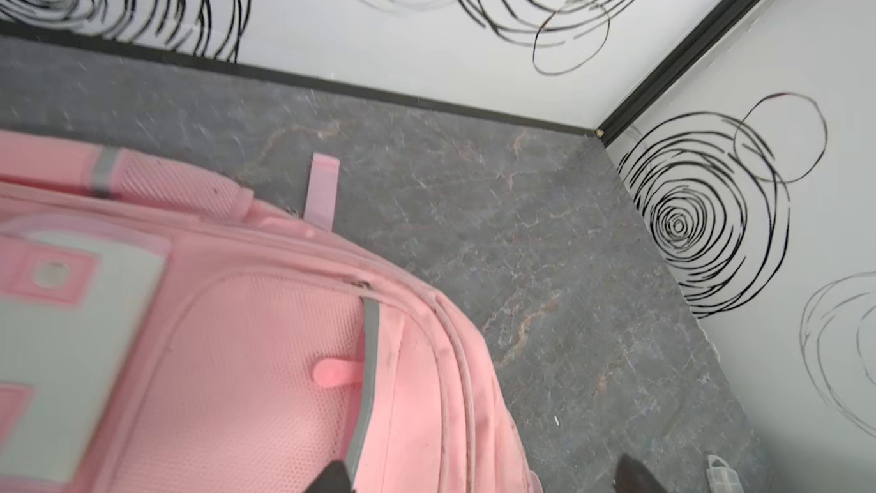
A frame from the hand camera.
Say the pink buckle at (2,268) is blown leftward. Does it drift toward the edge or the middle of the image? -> the edge
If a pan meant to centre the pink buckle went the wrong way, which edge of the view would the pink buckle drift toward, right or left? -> left
